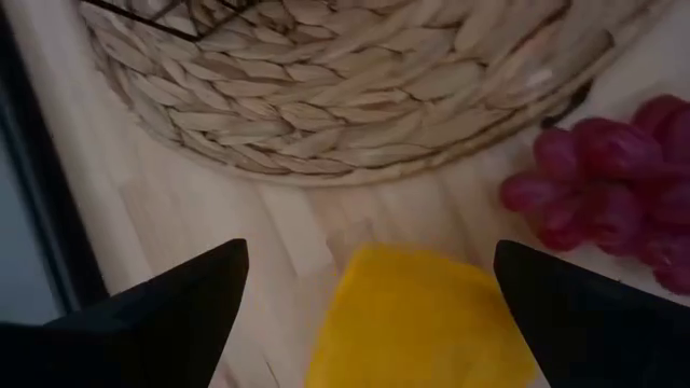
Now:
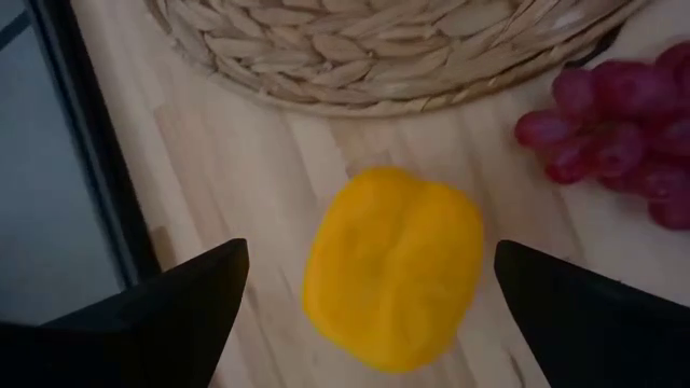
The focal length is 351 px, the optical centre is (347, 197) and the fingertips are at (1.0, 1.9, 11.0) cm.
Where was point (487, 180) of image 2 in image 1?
[477, 246]
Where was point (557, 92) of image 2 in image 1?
[539, 153]
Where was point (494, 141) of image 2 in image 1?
[479, 205]
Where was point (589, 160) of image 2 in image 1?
[584, 227]
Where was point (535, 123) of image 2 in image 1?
[521, 187]
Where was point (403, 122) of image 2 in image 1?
[382, 188]
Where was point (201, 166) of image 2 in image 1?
[170, 246]
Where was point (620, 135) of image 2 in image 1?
[612, 200]
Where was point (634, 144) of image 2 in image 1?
[629, 211]
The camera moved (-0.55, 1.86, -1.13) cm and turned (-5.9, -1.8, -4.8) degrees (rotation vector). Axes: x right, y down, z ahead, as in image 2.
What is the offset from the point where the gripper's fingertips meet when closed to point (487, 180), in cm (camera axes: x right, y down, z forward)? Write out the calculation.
Match in image 1: (477, 246)
Lens distortion: small
With the camera's turn undone = (477, 246) rotated by (5.9, 1.8, 4.8) degrees = (485, 221)
Shift in y = 221 − 180 = 41 px
Pixels from centre = 221 − 197 = 24 px
Depth = (focal length × move down − pixels from centre × move ahead) ÷ shift = (351 × 1.86 − 24 × (-1.13)) ÷ 41 = (652.86 − (-27.12)) ÷ 41 = 679.98 ÷ 41 = 16.6 cm
Right of the camera = (x − centre x) × depth ÷ focal length = (487 − 347) × 16.6 ÷ 351 = 6.6 cm
Down from the camera = (y − centre y) × depth ÷ focal length = (180 − 197) × 16.6 ÷ 351 = -0.8 cm
From the fingertips = (right, down, depth) − fingertips = (6.6, -0.8, 16.6) − (1.0, 1.9, 11.0) = (5.6, -2.7, 5.6) cm
Would closing now pinch that exact spot? no
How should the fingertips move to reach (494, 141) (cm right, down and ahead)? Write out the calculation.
Match in image 1: (479, 205)
Lens distortion: small
With the camera's turn undone = (479, 205) rotated by (5.9, 1.8, 4.8) degrees = (492, 180)
Shift in y = 180 − 141 = 39 px
Pixels from centre = 180 − 197 = -17 px
Depth = (focal length × move down − pixels from centre × move ahead) ÷ shift = (351 × 1.86 − (-17) × (-1.13)) ÷ 39 = (652.86 − 19.21) ÷ 39 = 633.65 ÷ 39 = 16.2 cm
Right of the camera = (x − centre x) × depth ÷ focal length = (494 − 347) × 16.2 ÷ 351 = 6.8 cm
Down from the camera = (y − centre y) × depth ÷ focal length = (141 − 197) × 16.2 ÷ 351 = -2.6 cm
From the fingertips = (right, down, depth) − fingertips = (6.8, -2.6, 16.2) − (1.0, 1.9, 11.0) = (5.8, -4.5, 5.2) cm
Would closing now pinch that exact spot? no
